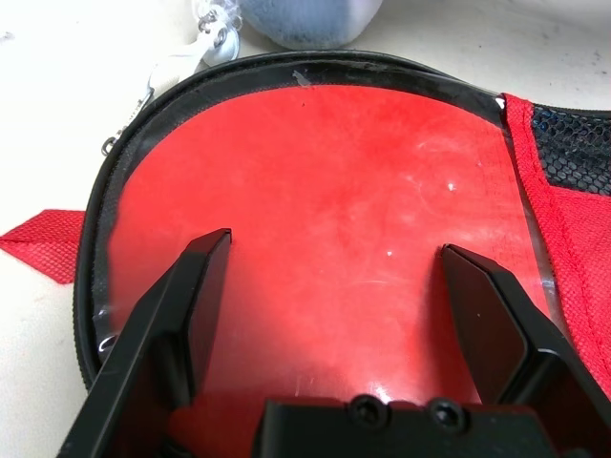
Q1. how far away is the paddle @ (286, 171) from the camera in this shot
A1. Roughly 0.129 meters from the viewpoint.

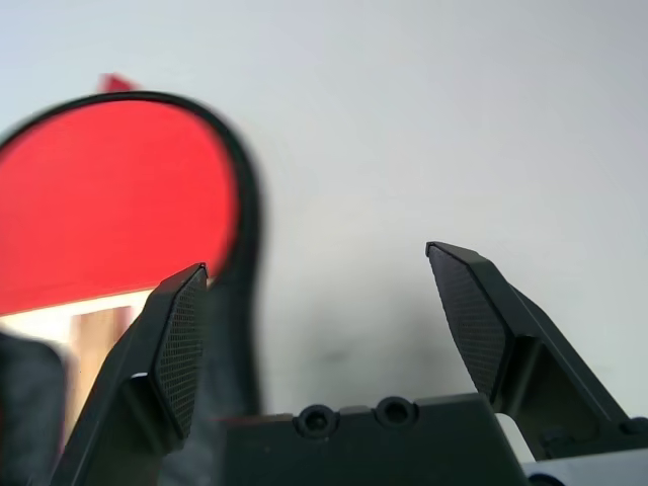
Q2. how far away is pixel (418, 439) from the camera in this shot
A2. Roughly 0.063 meters from the viewpoint.

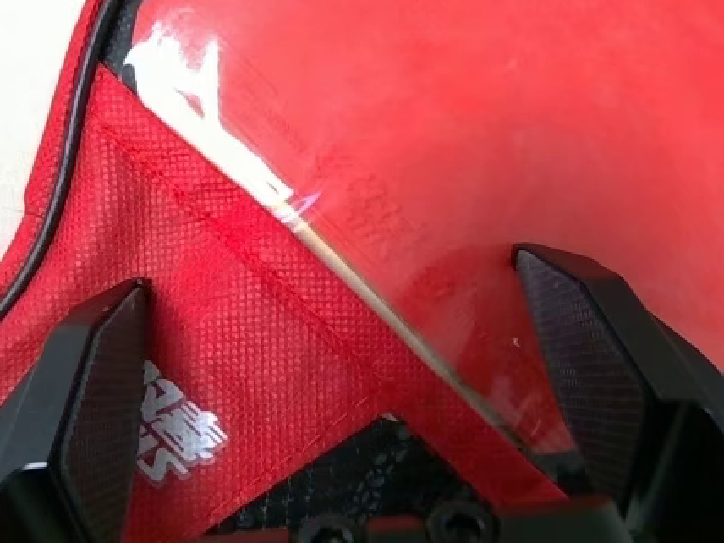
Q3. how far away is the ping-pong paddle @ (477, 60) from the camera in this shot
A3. Roughly 0.139 meters from the viewpoint.

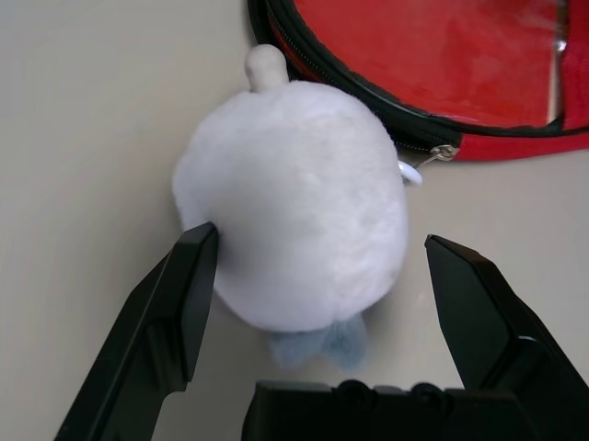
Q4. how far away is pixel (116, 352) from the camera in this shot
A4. Roughly 0.069 meters from the viewpoint.

